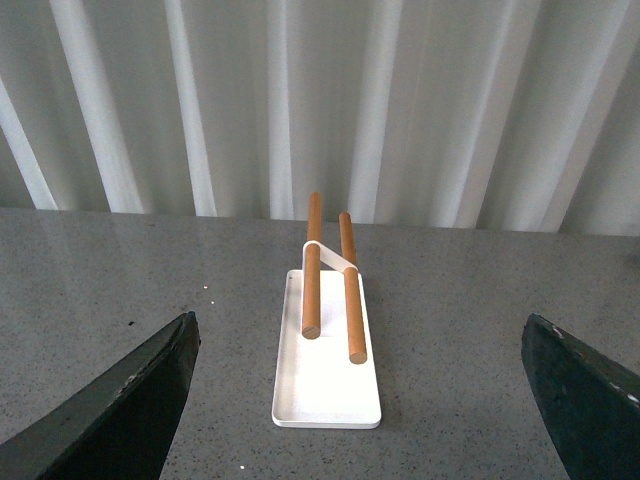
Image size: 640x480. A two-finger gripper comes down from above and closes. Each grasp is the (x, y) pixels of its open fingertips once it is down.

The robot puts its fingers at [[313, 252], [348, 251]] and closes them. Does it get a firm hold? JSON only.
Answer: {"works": false, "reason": "too_narrow"}

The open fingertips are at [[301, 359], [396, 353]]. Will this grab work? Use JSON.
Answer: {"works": false, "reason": "off_balance"}

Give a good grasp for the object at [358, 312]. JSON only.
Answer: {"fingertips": [[297, 259], [365, 257]]}

